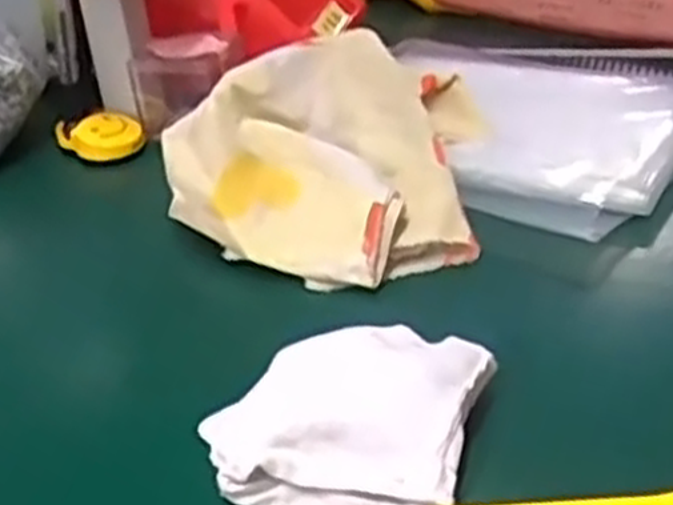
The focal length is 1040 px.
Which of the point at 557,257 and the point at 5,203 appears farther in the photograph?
the point at 5,203

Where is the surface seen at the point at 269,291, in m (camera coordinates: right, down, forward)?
(-0.033, 0.019, 0.521)

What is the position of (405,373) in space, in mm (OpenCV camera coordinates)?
(26, 46, 395)

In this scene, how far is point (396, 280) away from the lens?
1.655 feet

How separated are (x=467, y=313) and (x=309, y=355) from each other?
12.4cm

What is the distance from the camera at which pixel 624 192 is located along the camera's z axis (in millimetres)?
531

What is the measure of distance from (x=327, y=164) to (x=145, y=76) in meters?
0.186

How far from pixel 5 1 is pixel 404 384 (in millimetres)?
373

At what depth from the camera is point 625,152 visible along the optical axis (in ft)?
1.838

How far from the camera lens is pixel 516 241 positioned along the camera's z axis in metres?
0.521

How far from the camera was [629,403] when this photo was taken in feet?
1.716

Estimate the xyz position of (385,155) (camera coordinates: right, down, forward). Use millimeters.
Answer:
(26, -50, 536)

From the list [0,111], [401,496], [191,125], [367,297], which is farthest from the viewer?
[0,111]

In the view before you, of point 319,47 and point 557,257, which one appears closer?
point 557,257

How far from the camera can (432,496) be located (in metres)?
0.363

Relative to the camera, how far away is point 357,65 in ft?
1.861

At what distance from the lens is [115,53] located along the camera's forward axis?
0.655m

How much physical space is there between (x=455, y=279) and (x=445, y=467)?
156 millimetres

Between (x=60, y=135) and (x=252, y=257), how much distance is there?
212 millimetres

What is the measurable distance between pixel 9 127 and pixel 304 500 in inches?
14.49

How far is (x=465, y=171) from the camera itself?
564 millimetres

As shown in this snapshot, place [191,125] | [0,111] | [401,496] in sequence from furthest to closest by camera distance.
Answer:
[0,111] → [191,125] → [401,496]

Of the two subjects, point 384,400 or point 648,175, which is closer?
point 384,400
